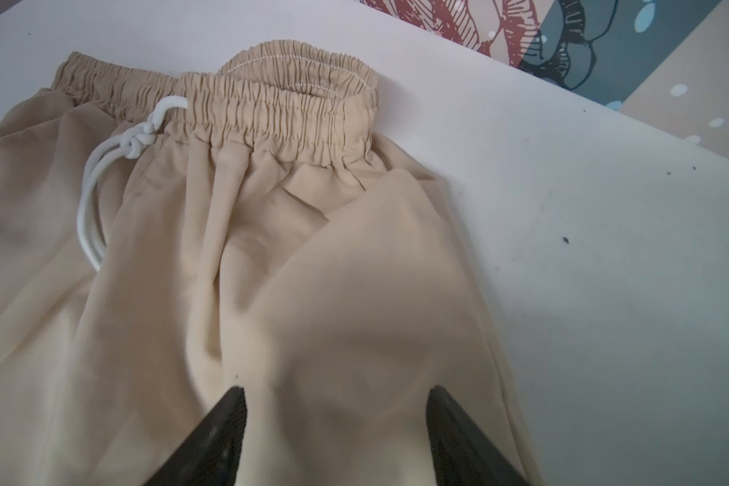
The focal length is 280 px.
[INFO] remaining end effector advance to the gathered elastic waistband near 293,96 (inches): 5.4
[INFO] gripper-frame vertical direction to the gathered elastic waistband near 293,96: up
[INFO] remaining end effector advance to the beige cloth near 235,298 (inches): 2.0
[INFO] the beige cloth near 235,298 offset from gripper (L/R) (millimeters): 49 left
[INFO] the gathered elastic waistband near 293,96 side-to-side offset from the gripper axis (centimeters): 2.6 left
